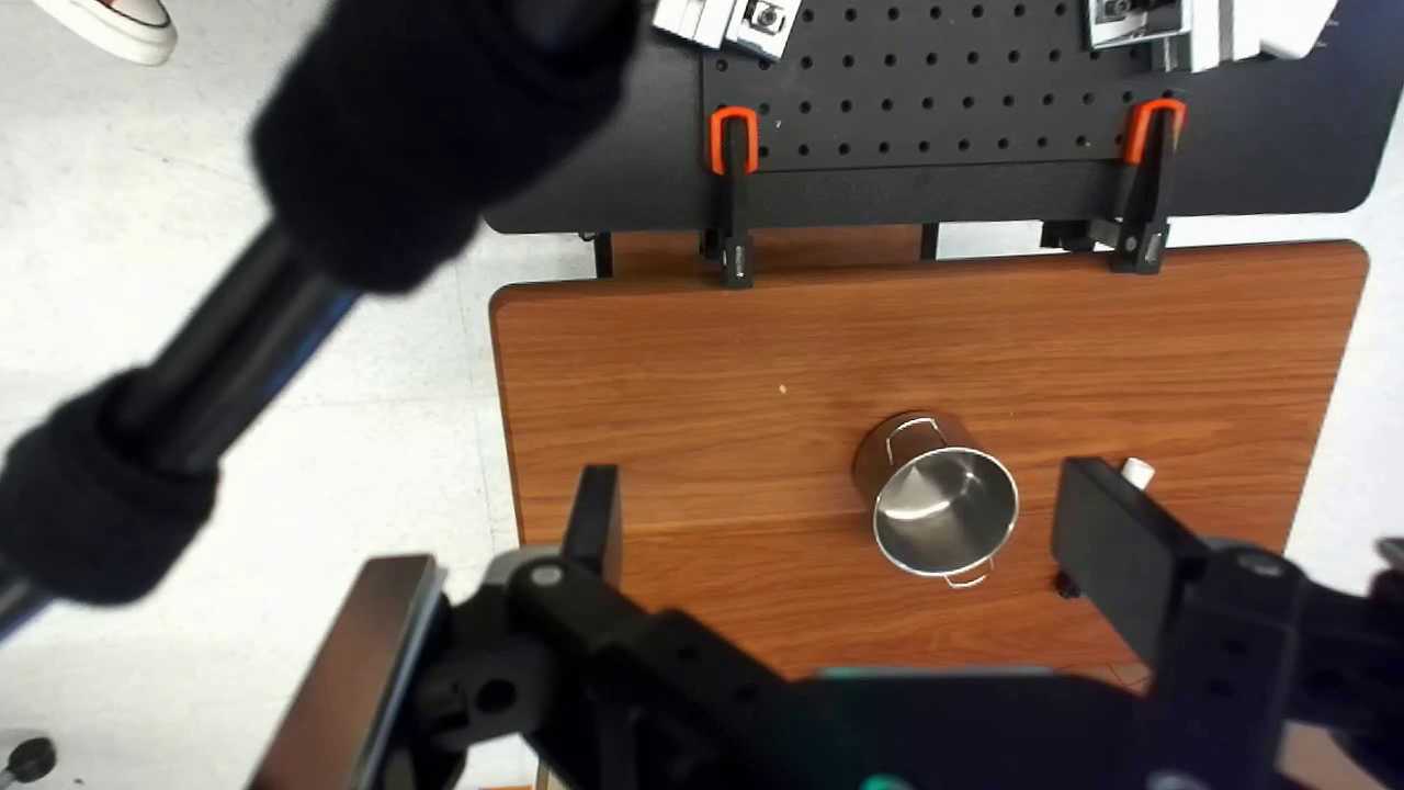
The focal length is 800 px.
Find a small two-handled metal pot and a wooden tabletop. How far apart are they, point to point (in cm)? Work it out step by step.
Small two-handled metal pot: at (947, 512), depth: about 59.2 cm
Wooden tabletop: at (680, 385), depth: about 55.1 cm
Gap in the image plane: about 21.6 cm
Depth gap = 59.2 - 55.1 = 4.1 cm
Straight-line distance = sqrt(gap in the image plane^2 + depth gap^2) = sqrt(21.6^2 + 4.1^2) = 22.0 cm
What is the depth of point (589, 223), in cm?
51.5
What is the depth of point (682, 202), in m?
0.517
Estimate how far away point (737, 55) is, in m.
0.478
